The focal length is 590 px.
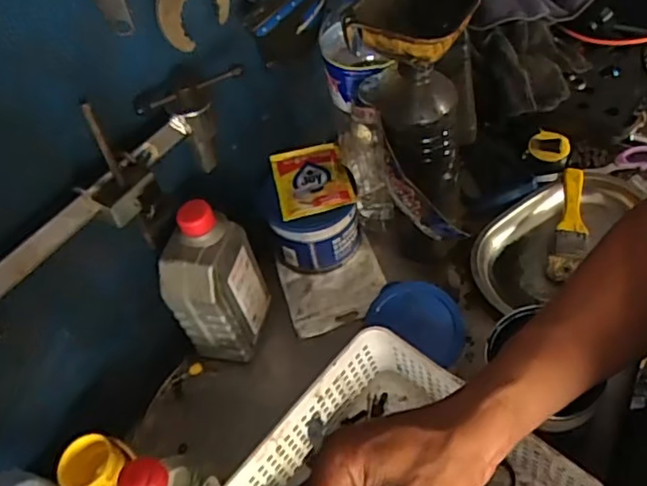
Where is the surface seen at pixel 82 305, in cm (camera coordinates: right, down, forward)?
(-19.5, 4.8, 53.4)

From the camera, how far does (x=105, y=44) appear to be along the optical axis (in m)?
0.452

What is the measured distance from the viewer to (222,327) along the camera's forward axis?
0.580m

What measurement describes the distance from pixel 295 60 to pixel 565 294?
38.5 centimetres

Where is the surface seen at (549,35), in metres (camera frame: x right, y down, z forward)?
(0.308, -0.284, 0.740)

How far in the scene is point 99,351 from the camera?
1.851ft

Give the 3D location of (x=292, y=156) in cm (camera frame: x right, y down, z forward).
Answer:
(-3.3, -10.0, 67.4)

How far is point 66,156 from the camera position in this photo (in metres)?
0.464

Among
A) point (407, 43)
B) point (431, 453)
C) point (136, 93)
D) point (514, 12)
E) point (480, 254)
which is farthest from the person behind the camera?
point (514, 12)

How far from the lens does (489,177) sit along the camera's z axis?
2.381 ft

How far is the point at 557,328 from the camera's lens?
36.8 centimetres

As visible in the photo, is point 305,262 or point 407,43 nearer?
point 407,43

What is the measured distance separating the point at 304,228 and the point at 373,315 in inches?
4.68

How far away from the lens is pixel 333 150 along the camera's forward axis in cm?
68.5

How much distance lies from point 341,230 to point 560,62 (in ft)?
1.247

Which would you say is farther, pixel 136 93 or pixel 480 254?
pixel 480 254

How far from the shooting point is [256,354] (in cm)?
64.6

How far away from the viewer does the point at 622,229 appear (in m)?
0.398

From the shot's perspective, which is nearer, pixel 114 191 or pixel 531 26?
pixel 114 191

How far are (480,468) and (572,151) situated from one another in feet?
1.635

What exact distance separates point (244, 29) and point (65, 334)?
298mm

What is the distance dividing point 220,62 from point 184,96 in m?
0.069

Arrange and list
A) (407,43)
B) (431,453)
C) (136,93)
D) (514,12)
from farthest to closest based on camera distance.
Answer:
(514,12), (136,93), (407,43), (431,453)
